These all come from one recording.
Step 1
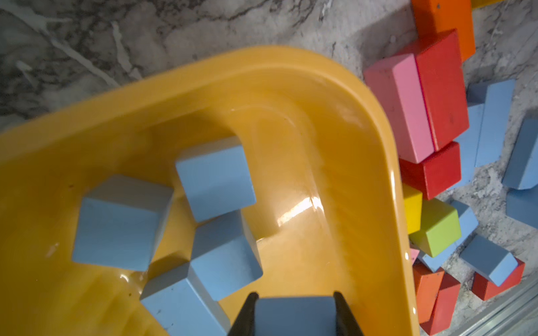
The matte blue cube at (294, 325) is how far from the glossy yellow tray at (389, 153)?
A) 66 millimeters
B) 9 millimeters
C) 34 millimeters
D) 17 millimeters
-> A
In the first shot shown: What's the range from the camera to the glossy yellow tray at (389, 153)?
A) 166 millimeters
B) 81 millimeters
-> B
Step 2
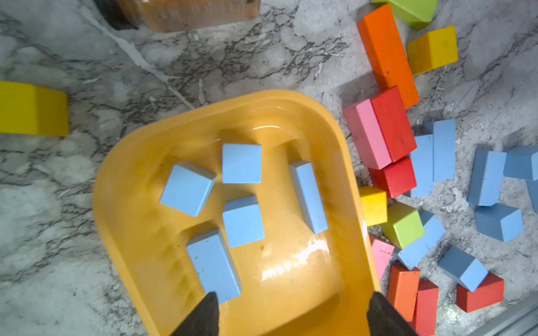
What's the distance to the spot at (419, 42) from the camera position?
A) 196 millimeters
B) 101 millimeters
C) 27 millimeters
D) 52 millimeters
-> A
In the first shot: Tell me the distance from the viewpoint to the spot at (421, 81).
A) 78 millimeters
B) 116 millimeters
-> B
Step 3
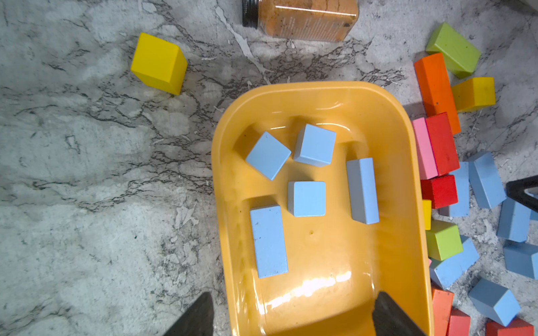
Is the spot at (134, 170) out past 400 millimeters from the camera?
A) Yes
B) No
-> B
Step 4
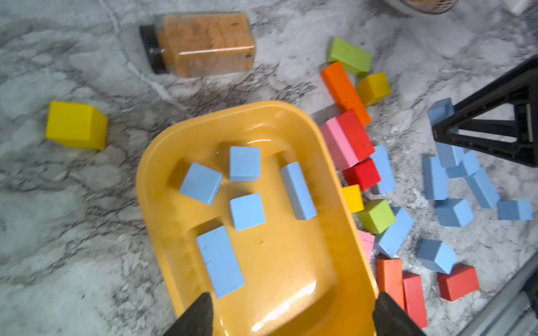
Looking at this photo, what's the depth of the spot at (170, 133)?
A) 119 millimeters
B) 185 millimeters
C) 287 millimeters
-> B
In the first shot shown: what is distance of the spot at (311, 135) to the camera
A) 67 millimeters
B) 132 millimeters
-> B
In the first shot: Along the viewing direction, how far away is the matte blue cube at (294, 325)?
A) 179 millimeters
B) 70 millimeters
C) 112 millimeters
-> B
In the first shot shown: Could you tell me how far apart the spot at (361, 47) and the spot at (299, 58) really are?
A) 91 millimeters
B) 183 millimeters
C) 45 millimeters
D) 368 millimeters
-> A
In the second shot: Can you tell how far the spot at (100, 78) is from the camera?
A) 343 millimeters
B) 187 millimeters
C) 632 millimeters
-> B
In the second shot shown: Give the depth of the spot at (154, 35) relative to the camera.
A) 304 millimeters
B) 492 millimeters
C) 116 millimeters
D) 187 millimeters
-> D
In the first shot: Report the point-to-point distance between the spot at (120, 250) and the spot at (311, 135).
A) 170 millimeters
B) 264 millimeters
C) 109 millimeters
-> C
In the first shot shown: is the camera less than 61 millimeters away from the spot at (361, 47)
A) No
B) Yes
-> A
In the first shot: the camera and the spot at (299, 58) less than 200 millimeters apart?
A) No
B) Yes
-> B
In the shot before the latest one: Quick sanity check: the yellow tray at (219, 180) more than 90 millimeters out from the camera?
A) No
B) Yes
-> B
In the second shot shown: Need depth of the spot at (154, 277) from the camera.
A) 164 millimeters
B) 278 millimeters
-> A
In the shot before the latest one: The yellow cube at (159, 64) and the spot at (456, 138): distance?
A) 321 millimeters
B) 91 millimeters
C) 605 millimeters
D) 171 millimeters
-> A
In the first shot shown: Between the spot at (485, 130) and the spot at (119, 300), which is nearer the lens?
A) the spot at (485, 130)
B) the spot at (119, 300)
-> B
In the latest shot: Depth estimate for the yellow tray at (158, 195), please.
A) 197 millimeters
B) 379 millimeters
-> A
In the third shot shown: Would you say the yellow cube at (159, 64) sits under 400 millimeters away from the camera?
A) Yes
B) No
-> A
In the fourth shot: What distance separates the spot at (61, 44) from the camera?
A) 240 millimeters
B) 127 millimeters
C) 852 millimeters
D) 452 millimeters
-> A
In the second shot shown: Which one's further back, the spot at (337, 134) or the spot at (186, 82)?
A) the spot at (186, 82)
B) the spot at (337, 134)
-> A
